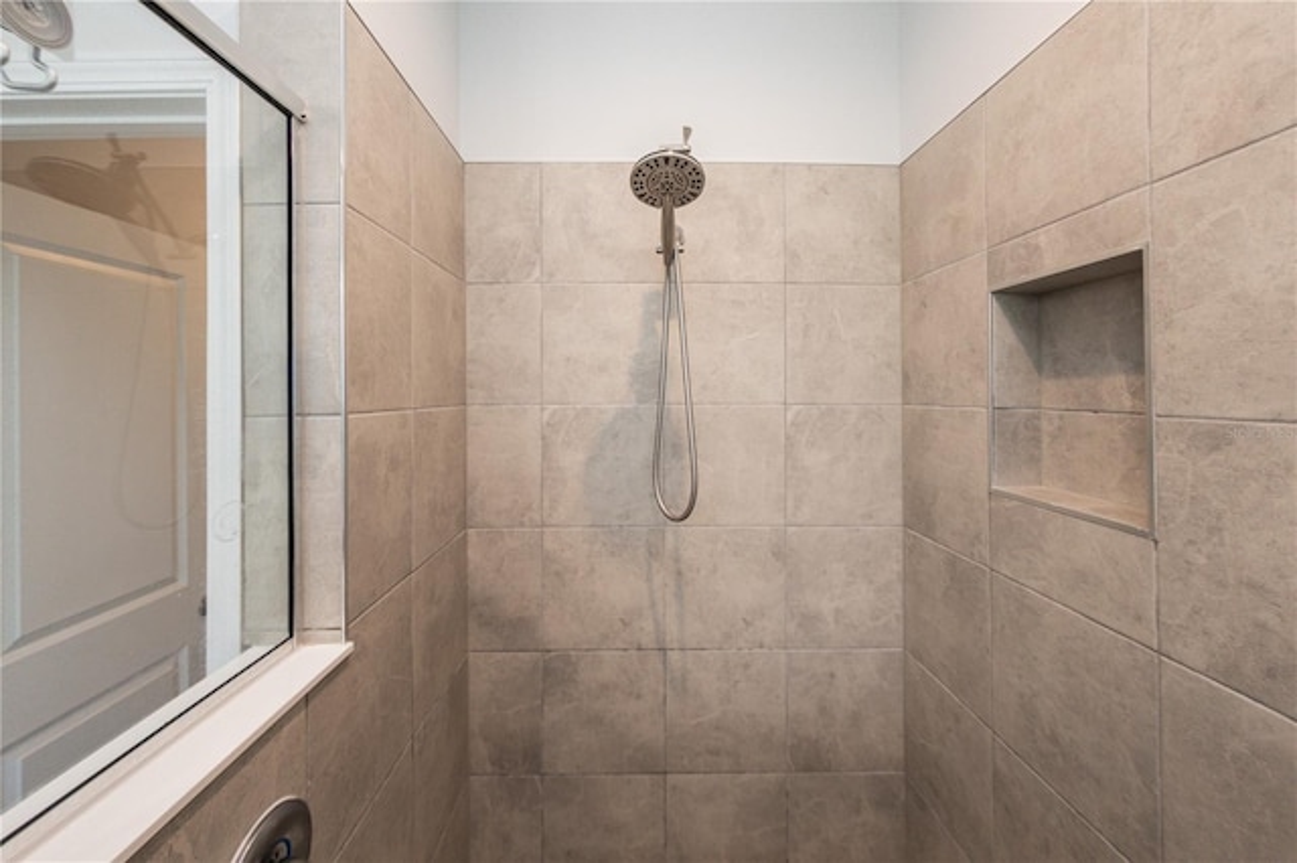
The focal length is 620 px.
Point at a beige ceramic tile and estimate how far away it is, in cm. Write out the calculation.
Location: (1229, 286)
Endpoints: (1218, 416), (1237, 152)
Apparent span = √((1237 − 1218)² + (416 − 152)²) = 265 px
True span ≈ 31.2 cm
Distance from the camera = focal length × true span ÷ apparent span = 620 × 31.2 ÷ 265 = 73.0 cm
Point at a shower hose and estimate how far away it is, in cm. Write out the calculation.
Location: (661, 389)
Endpoints: (673, 250), (673, 519)
Apparent span = 519 − 250 = 269 px
True span ≈ 60.0 cm
Distance from the camera = focal length × true span ÷ apparent span = 620 × 60.0 ÷ 269 = 138.3 cm
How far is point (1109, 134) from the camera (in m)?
0.875
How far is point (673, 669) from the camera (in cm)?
141.3
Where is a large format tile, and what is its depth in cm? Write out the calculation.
Location: (1231, 554)
Endpoints: (1216, 424), (1247, 693)
Apparent span = √((1247 − 1216)² + (693 − 424)²) = 271 px
True span ≈ 32.3 cm
Distance from the camera = focal length × true span ÷ apparent span = 620 × 32.3 ÷ 271 = 73.9 cm
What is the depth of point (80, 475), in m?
0.665
